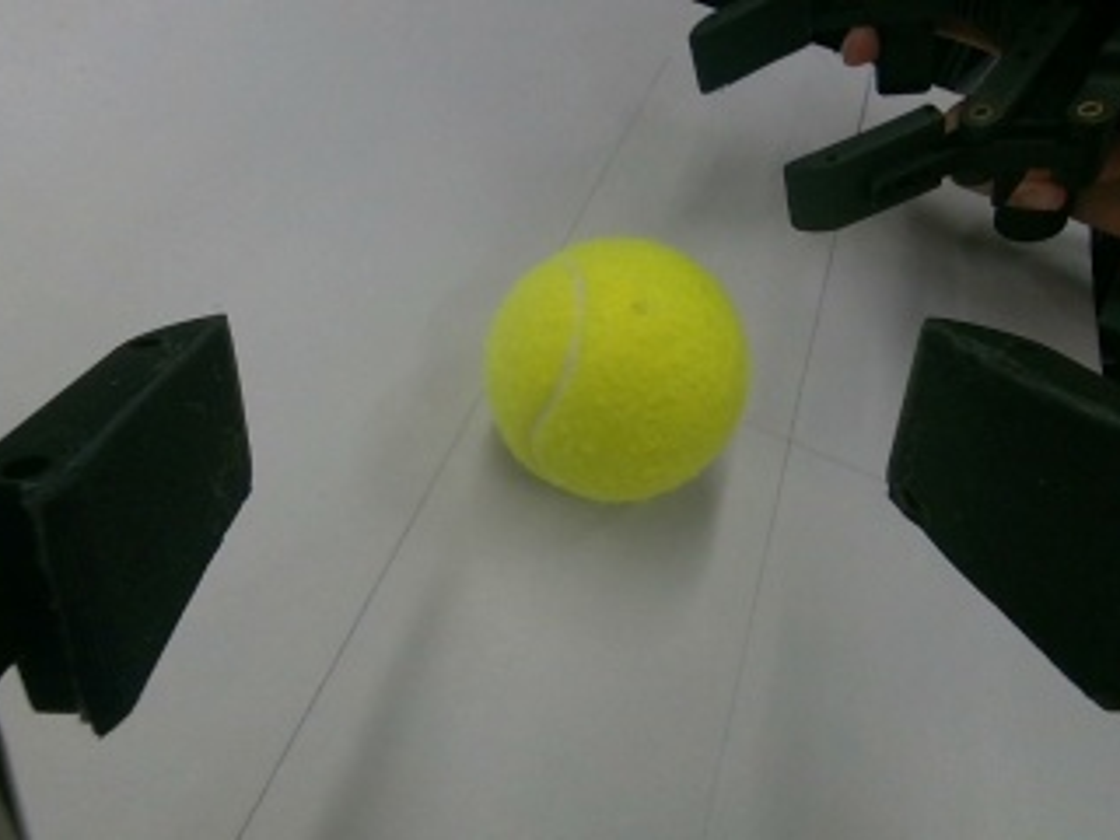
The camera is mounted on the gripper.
Prompt: Can you tell whether the yellow felt tennis ball is broader than 0.03m? Return a boolean.
Response: true

Prompt: Work out how far the yellow felt tennis ball is from the camera's viewpoint.
Response: 0.164m

